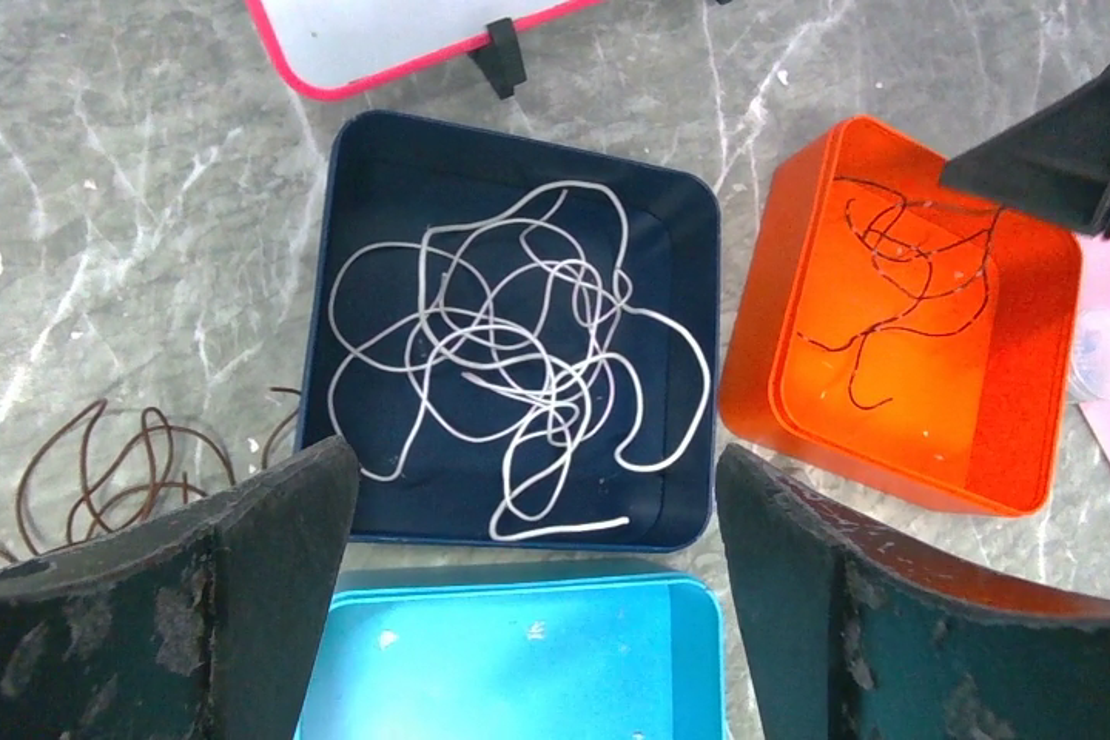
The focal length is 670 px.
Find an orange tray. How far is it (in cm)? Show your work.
Pixel: (955, 446)
Opposite edges: (750, 273), (1067, 357)
Size in the image = sqrt((1067 - 750)^2 + (357 - 273)^2) = 328 px
Physical size: about 19.8 cm
Distance from the camera = focal length * physical size / size in the image = 670 * 19.8 / 328 = 40.4 cm
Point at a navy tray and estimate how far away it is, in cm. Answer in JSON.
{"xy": [424, 173], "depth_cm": 34.4}
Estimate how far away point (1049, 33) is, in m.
0.50
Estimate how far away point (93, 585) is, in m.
0.07
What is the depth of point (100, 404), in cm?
29.0
